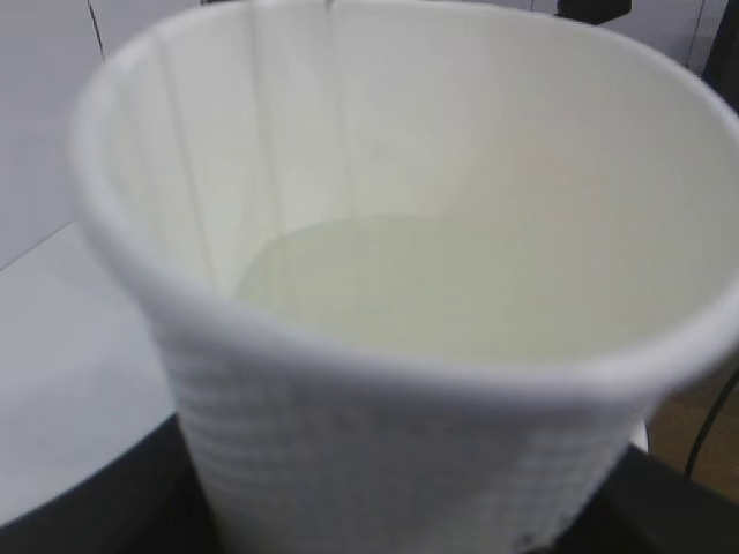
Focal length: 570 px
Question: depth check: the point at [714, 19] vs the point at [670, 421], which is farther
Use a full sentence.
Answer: As for the point at [714, 19] and the point at [670, 421], the farther away is the point at [714, 19].

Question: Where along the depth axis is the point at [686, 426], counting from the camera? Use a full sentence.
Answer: The camera depth at the point at [686, 426] is 48.8 inches.

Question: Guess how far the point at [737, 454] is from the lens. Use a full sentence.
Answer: The estimated depth of the point at [737, 454] from the camera is 44.3 inches.

